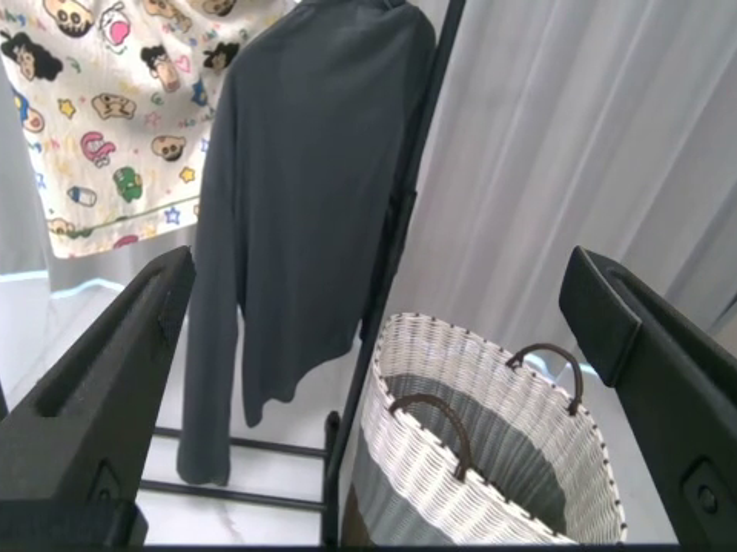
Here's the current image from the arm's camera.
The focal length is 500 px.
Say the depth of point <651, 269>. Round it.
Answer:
~159 cm.
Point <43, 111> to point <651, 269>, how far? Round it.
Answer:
~164 cm.
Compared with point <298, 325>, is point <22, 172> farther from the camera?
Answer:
Yes.
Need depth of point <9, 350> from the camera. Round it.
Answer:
~122 cm.
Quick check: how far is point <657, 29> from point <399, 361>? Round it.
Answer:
~99 cm.
